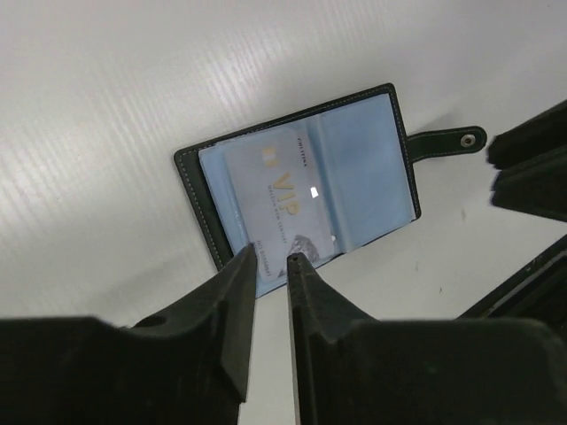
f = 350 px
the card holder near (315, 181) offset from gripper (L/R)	Right: 2.6 cm
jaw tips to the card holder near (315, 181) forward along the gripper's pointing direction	8.0 cm
